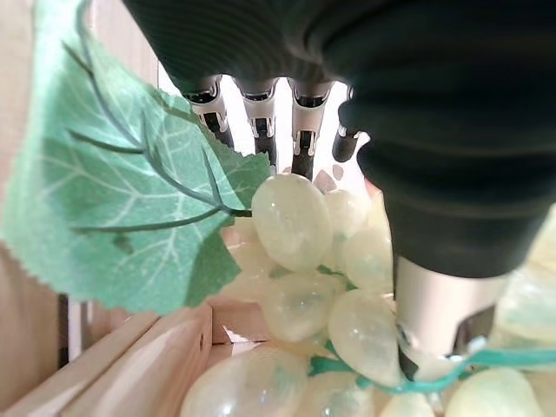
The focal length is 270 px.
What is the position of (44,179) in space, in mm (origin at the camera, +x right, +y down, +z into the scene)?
(-64, -12, 72)

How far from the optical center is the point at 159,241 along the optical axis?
10.3 centimetres

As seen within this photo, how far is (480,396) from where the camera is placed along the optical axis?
88 millimetres

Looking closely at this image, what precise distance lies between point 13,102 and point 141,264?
0.06 m

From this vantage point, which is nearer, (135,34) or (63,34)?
(63,34)

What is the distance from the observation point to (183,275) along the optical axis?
11.0cm

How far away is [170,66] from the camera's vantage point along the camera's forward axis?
0.08 m

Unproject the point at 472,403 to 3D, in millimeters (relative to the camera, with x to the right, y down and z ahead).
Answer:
(60, 57, 86)

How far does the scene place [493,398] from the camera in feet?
0.29

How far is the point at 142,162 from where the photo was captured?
0.329 feet

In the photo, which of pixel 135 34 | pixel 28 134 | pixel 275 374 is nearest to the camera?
pixel 28 134

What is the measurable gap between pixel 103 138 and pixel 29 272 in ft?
0.14

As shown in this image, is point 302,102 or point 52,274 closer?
point 52,274

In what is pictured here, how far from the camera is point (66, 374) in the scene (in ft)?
0.24

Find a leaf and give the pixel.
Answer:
(122, 218)

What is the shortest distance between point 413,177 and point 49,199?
92 millimetres

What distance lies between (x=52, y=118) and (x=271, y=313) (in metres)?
0.09

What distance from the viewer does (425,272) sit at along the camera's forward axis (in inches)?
2.54
